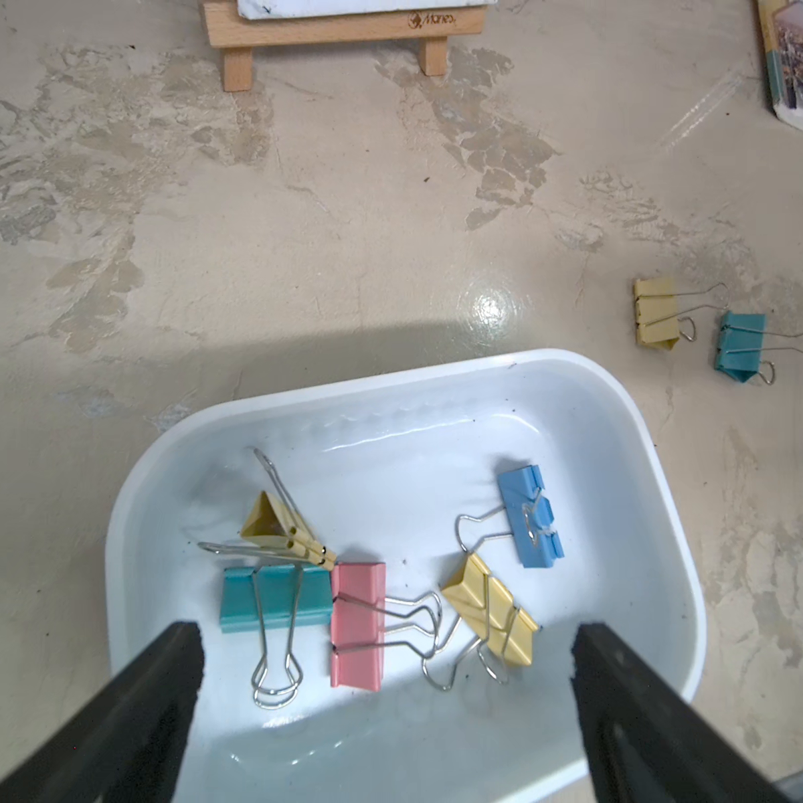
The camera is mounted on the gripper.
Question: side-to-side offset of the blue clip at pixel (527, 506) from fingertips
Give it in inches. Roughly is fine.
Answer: right 3 in

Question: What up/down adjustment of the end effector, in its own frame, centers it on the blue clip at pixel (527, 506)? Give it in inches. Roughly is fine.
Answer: down 3 in

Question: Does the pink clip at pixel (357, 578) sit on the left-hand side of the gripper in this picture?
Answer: yes

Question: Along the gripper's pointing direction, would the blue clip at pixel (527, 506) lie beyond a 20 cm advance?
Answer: no

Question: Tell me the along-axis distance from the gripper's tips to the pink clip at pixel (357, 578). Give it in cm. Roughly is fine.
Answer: roughly 10 cm

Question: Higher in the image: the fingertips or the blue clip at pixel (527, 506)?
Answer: the blue clip at pixel (527, 506)

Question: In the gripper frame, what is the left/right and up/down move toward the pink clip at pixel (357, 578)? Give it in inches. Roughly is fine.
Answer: left 1 in and down 4 in

